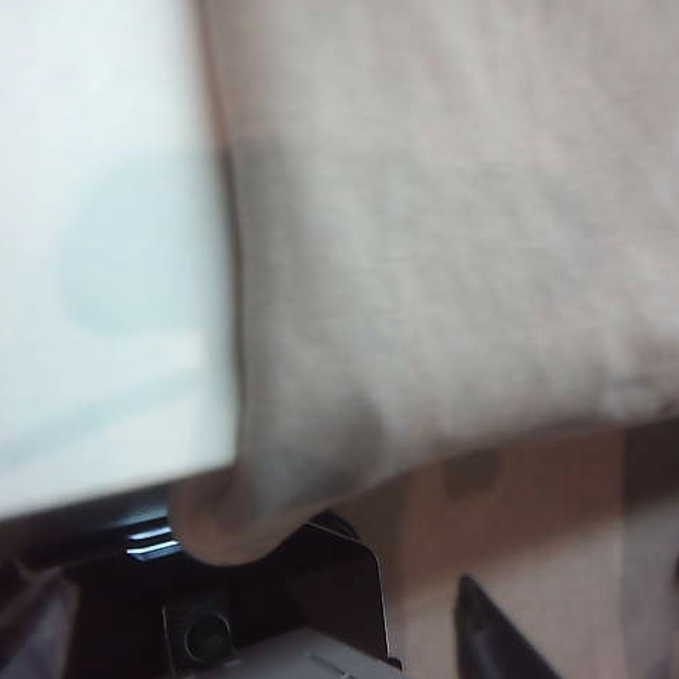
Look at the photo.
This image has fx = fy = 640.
From the camera, how far is the shirt located at (450, 241), in centimetres? Leave out the unit. -> 11.8
Operator question: is the shirt located at (450, 241) on the right of the gripper? Yes or no? -> Yes.
